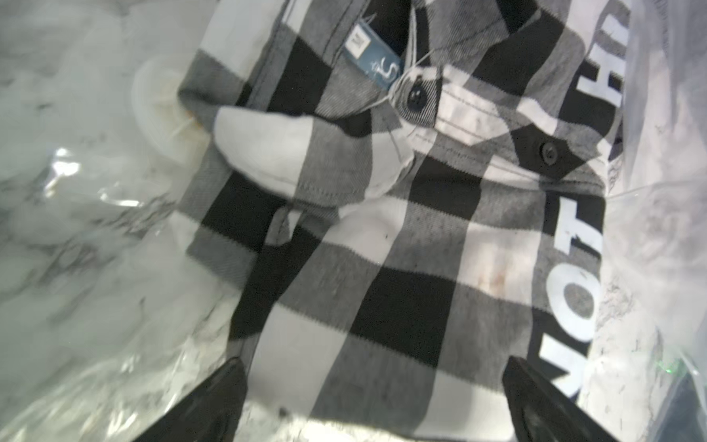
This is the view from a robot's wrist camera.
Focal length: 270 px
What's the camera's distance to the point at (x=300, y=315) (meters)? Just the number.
0.113
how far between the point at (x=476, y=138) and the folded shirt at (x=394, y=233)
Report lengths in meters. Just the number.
0.071
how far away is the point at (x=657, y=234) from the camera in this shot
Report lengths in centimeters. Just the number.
27.1
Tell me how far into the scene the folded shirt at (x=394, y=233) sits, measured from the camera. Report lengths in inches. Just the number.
5.2
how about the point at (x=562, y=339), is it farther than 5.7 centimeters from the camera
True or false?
true
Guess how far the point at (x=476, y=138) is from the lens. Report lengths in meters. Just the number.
0.146
